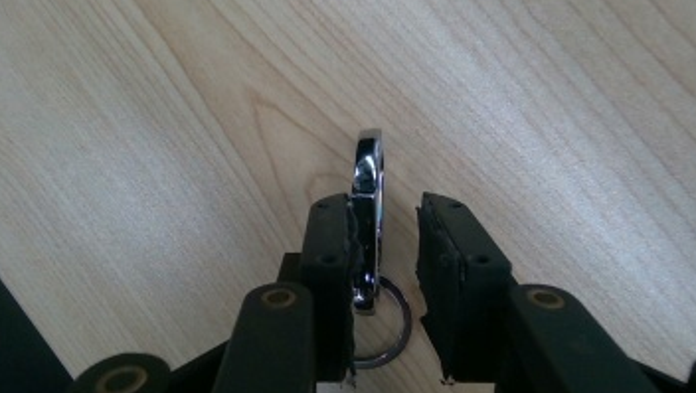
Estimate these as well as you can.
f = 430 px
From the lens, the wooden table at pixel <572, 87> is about 4.7 in away.
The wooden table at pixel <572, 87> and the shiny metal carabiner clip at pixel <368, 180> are 2.8 in apart.
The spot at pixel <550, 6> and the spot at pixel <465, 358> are 3.9 in apart.
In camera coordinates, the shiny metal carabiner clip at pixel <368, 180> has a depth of 3.5 in.
